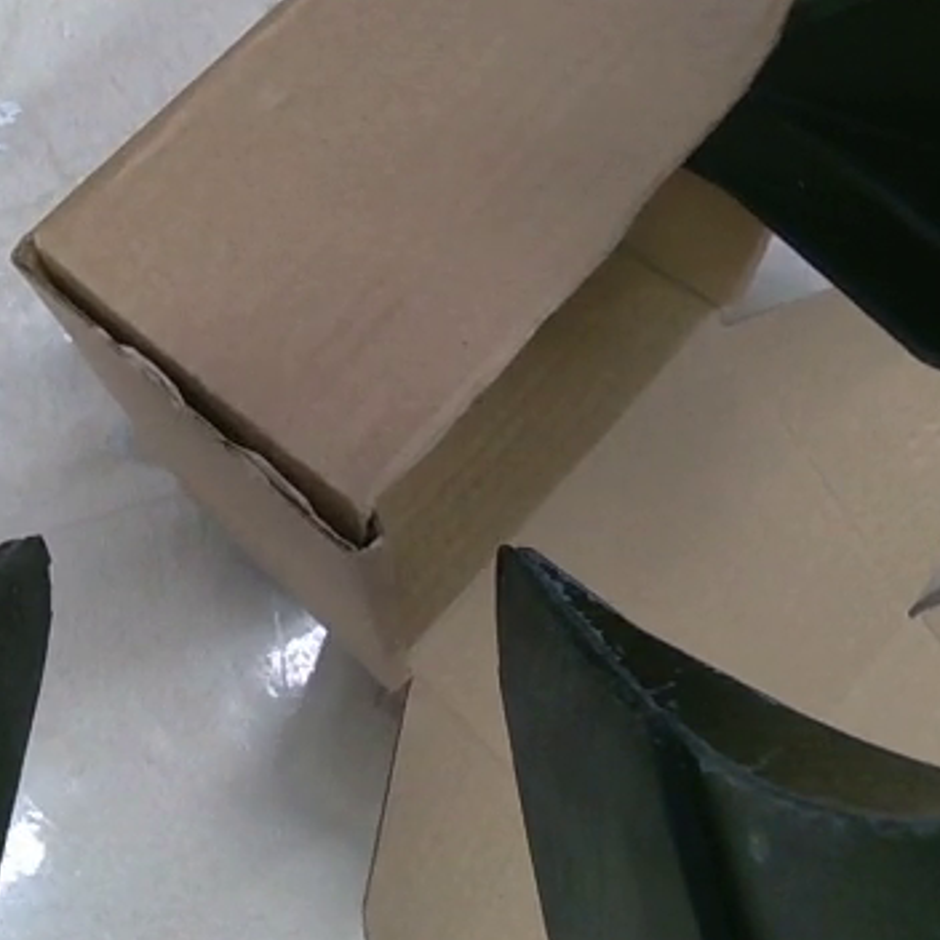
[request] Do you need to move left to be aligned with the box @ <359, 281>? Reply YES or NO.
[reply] NO
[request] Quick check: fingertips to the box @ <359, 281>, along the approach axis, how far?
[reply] 0.5 in
